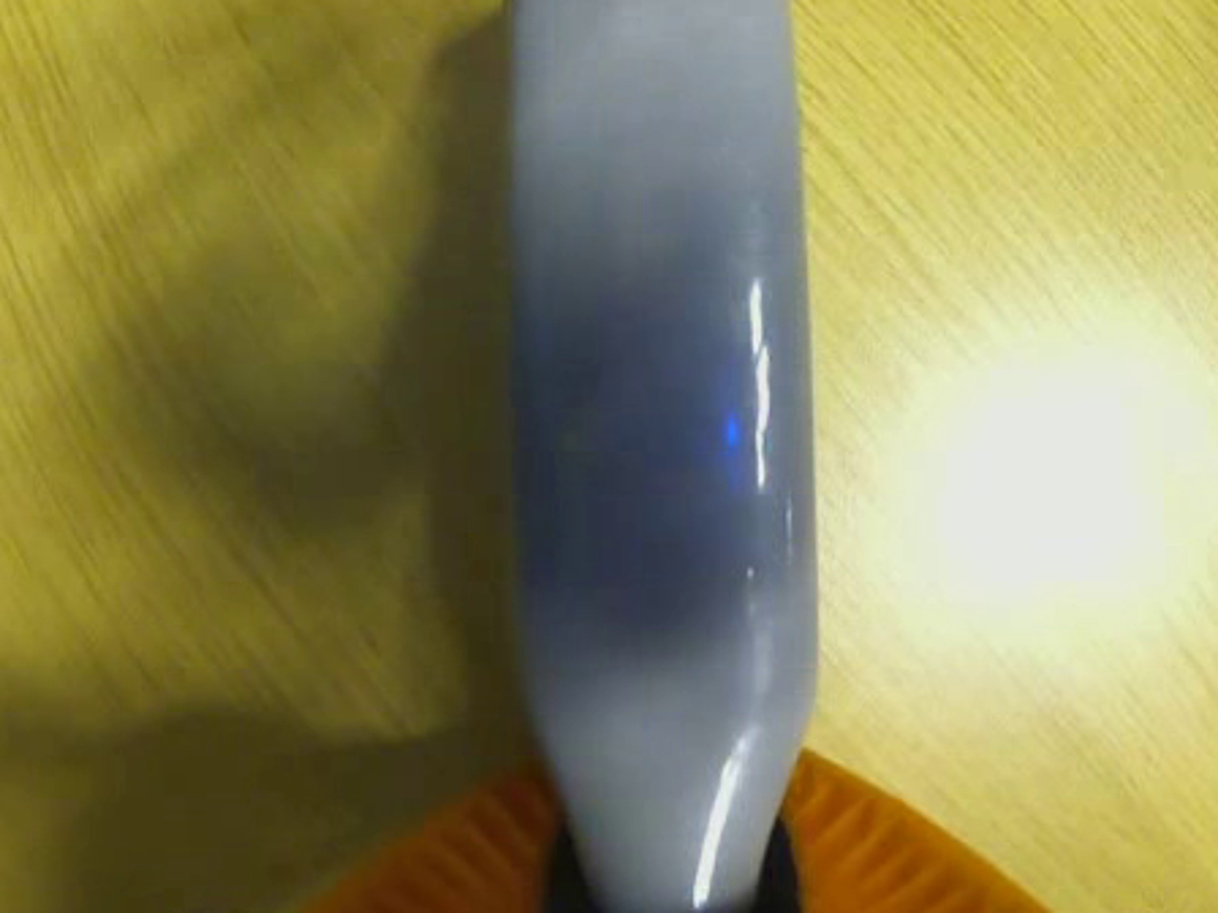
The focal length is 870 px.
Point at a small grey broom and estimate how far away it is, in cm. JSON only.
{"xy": [659, 286], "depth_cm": 9.4}
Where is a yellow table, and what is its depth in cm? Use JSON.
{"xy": [88, 177], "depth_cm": 13.1}
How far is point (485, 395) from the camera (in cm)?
13.5
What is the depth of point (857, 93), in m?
0.143
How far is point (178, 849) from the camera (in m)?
0.122
